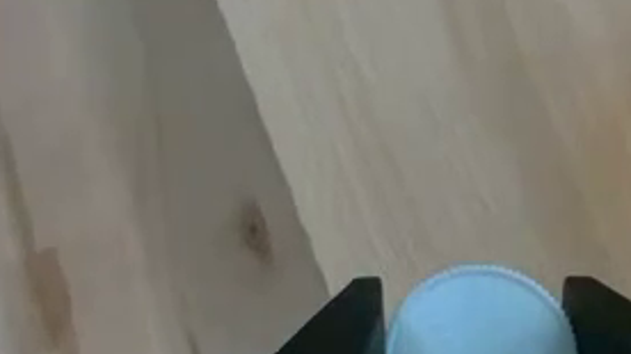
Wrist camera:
Depth to the surface at (200, 222), please. Report lengths in centimetres. Return JSON. Answer: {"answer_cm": 24.0}
What's the depth to the surface at (49, 243) in centimetres? Return JSON. Answer: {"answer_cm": 24.8}
how far is the surface at (298, 213) from the surface at (462, 124) in real life
Report lengths in centimetres. Return JSON. Answer: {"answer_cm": 4.7}
Are the camera and the surface at (30, 293) separated by more than 18 cm? Return JSON. Answer: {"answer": true}
the camera and the surface at (602, 97) less than 10 cm apart? Return JSON. Answer: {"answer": false}
depth of the surface at (568, 268)
Report lengths in centimetres. Return JSON. Answer: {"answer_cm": 16.9}
How far is the surface at (298, 213) from me, looking through this camera in centimetres? Return JSON. Answer: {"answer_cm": 18.7}
At what distance from the camera does the surface at (462, 124) appear in centimetres? Return JSON. Answer: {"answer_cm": 18.5}
